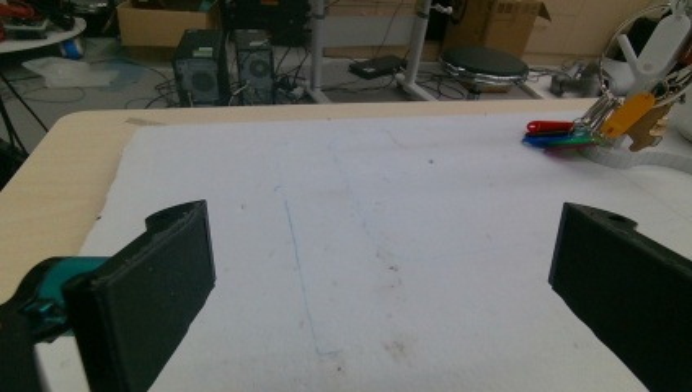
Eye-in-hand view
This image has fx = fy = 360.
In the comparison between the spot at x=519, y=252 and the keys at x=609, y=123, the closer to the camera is the spot at x=519, y=252.
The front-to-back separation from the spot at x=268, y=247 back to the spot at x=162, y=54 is 195.0 cm.
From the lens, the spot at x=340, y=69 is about 232.6 cm away.
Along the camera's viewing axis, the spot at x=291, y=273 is 22.6 cm out.
